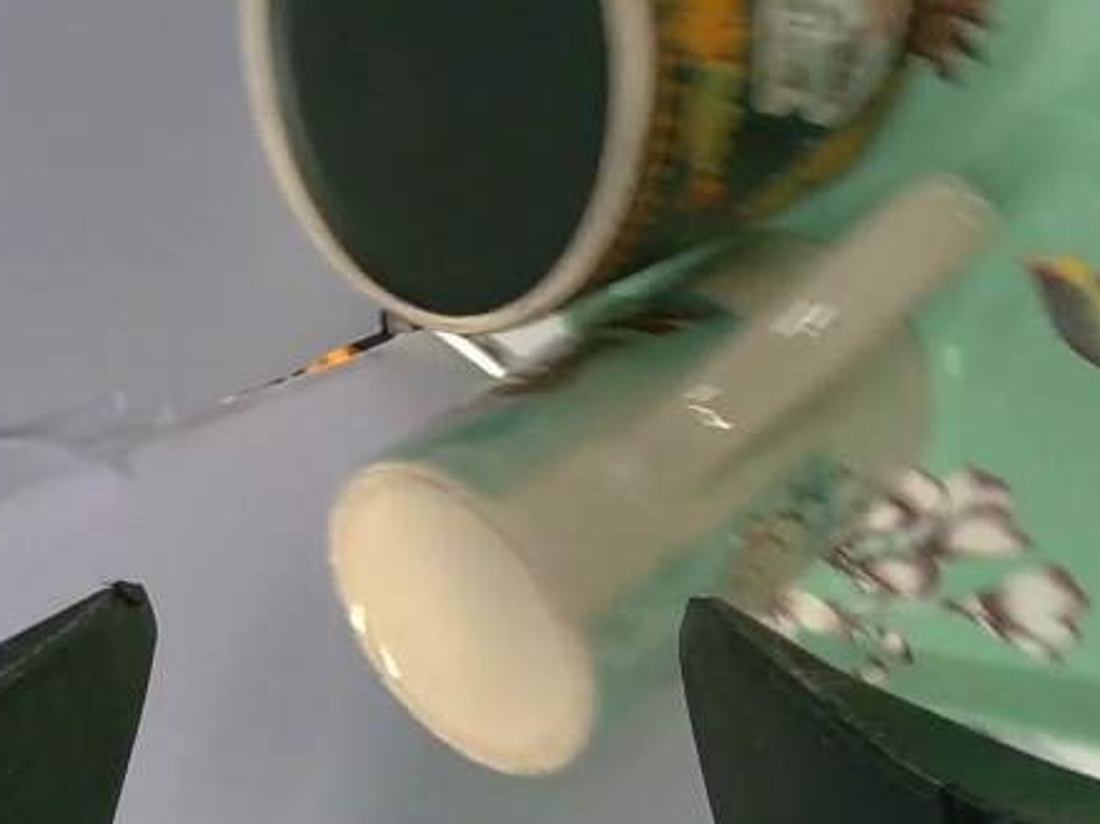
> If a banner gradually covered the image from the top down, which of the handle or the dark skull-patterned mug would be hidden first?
the dark skull-patterned mug
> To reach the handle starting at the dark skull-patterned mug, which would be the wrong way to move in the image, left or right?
left
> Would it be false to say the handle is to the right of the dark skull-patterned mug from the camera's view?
no
